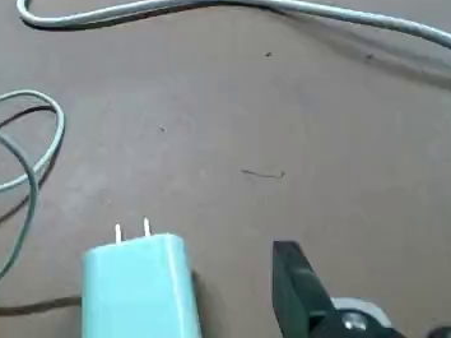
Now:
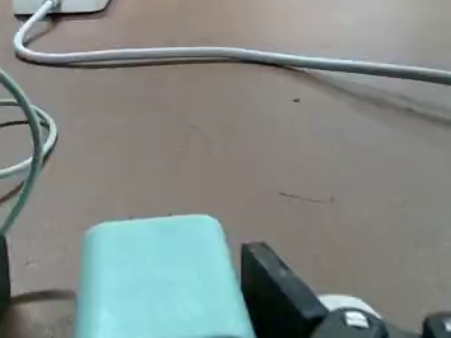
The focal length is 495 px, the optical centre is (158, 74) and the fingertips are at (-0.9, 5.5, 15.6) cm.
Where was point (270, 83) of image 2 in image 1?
[248, 30]
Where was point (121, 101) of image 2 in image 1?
[116, 71]
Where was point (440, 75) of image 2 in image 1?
[404, 25]
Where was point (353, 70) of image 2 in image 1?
[324, 15]
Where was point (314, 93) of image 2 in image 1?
[287, 41]
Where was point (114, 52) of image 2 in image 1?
[107, 10]
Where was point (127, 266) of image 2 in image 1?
[113, 285]
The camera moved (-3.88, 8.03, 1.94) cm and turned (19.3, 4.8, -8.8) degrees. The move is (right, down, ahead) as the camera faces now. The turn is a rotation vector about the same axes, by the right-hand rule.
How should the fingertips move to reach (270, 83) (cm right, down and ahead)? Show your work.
In image 1: (248, 30)
Lens distortion: small
With the camera's turn undone = (248, 30) rotated by (-19.3, -4.8, 8.8) degrees = (200, 210)
Shift in y = 210 - 83 = 127 px
Pixels from centre = 210 - 74 = 136 px
Depth = (focal length * move down - pixels from centre * move ahead) / shift = (495 * 8.03 - 136 * 1.94) / 127 = (3974.85 - 263.84) / 127 = 3711.01 / 127 = 29.2 cm
Right of the camera = (x - centre x) * depth / focal length = (270 - 158) * 29.2 / 495 = 6.6 cm
Down from the camera = (y - centre y) * depth / focal length = (83 - 74) * 29.2 / 495 = 0.5 cm
From the fingertips = (right, down, depth) - fingertips = (6.6, 0.5, 29.2) - (-0.9, 5.5, 15.6) = (7.5, -5.0, 13.6) cm
Between the fingers? no
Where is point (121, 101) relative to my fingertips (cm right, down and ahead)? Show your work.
In image 1: (116, 71)
Lens distortion: small
With the camera's turn undone = (116, 71) rotated by (-19.3, -4.8, 8.8) degrees = (58, 234)
Shift in y = 234 - 101 = 133 px
Pixels from centre = 234 - 74 = 160 px
Depth = (focal length * move down - pixels from centre * move ahead) / shift = (495 * 8.03 - 160 * 1.94) / 133 = (3974.85 - 310.4) / 133 = 3664.45 / 133 = 27.6 cm
Right of the camera = (x - centre x) * depth / focal length = (121 - 158) * 27.6 / 495 = -2.1 cm
Down from the camera = (y - centre y) * depth / focal length = (101 - 74) * 27.6 / 495 = 1.5 cm
From the fingertips = (right, down, depth) - fingertips = (-2.1, 1.5, 27.6) - (-0.9, 5.5, 15.6) = (-1.2, -4.0, 12.0) cm
Between the fingers? no
